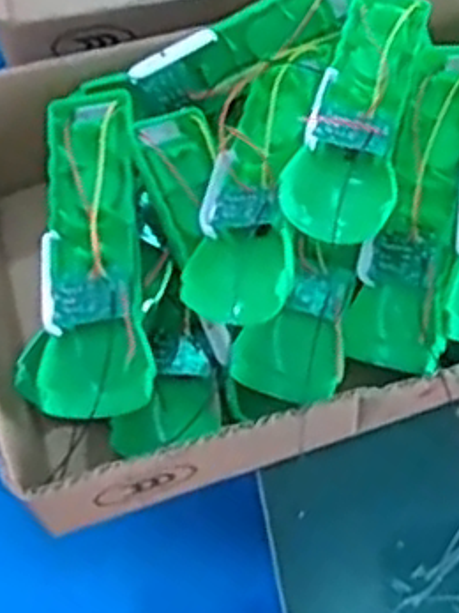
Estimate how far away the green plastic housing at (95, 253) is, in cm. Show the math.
Edges: (93, 89), (93, 422)
Real span ≈ 16.0 cm
Span in pixels = 422 - 89 = 333 px
Focal length ≈ 990 px
Distance = focal length * real span / span in pixels = 990 * 16.0 / 333 = 47.6 cm
